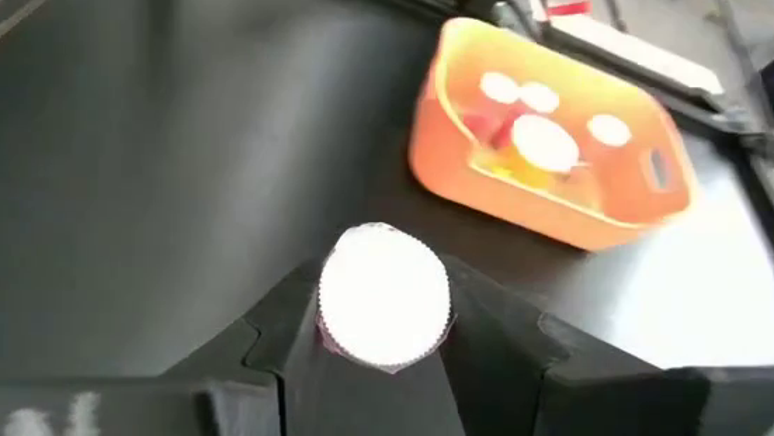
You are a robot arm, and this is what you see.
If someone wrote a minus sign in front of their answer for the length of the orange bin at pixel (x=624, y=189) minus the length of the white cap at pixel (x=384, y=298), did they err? Yes
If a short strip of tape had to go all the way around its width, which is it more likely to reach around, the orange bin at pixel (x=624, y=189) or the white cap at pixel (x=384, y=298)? The white cap
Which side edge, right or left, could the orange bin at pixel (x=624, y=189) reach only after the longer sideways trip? Left
